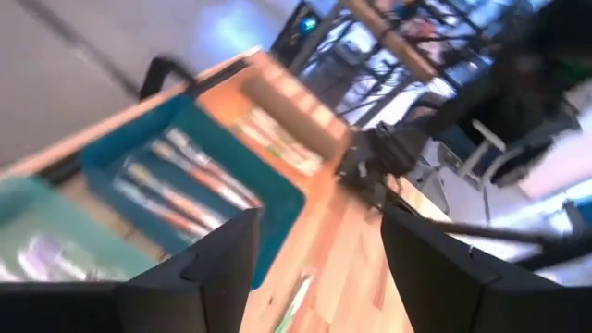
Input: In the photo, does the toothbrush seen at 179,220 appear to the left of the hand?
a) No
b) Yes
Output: b
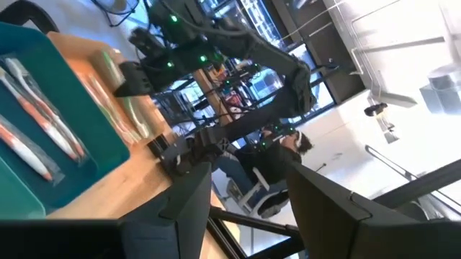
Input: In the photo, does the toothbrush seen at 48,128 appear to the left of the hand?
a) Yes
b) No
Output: a
